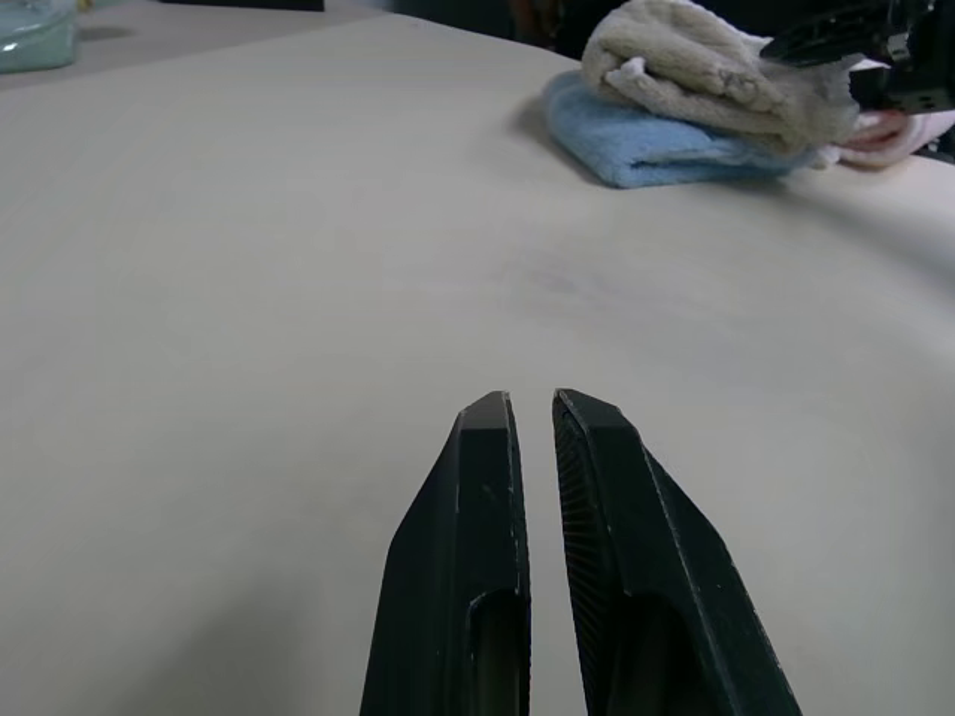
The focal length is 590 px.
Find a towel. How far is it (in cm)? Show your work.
Pixel: (661, 55)
Edge pixels: (595, 32), (855, 115)
Apparent size = √((855 − 595)² + (115 − 32)²) = 273 px
Actual size ≈ 16.4 cm
Distance = focal length × actual size / apparent size = 590 × 16.4 / 273 = 35.4 cm
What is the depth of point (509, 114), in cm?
43.9
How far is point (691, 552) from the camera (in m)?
0.06
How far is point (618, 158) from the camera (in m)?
0.35
